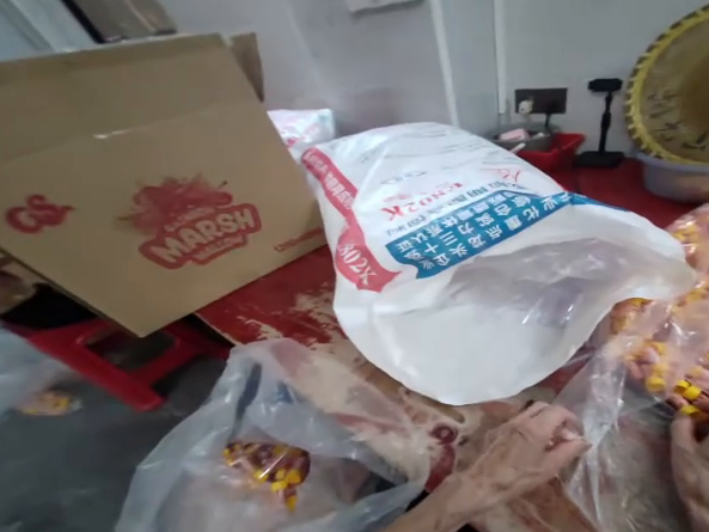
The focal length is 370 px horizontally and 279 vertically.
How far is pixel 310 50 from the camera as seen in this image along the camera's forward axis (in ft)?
4.899

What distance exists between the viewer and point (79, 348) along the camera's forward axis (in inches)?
53.01

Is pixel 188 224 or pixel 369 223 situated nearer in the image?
pixel 369 223

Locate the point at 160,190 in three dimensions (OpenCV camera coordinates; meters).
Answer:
(-0.311, -0.160, 0.744)

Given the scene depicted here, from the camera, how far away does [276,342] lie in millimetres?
623

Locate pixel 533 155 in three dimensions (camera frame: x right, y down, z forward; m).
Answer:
(0.515, -0.424, 1.029)

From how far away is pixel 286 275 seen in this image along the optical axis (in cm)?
87.7

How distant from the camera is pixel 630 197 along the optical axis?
0.999 meters

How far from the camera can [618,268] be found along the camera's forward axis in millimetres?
449

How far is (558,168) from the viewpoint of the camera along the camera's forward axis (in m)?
1.033

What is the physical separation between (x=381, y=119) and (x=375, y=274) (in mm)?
1144

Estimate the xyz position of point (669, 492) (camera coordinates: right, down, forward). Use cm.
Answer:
(31.0, 30.2, 28.2)

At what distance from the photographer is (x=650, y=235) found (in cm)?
43.6

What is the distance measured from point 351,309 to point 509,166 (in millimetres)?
446

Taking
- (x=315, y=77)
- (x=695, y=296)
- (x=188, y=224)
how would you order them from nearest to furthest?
(x=695, y=296), (x=188, y=224), (x=315, y=77)

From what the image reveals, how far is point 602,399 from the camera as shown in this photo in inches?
14.78

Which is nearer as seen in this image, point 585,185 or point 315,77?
point 585,185

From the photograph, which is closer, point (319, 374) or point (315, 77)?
point (319, 374)

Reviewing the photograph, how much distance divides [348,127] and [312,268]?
1072 mm

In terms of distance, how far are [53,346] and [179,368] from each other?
0.351 metres

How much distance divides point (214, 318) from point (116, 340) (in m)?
1.006

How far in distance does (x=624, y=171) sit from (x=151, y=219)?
3.869ft

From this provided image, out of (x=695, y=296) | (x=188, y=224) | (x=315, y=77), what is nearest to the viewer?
(x=695, y=296)
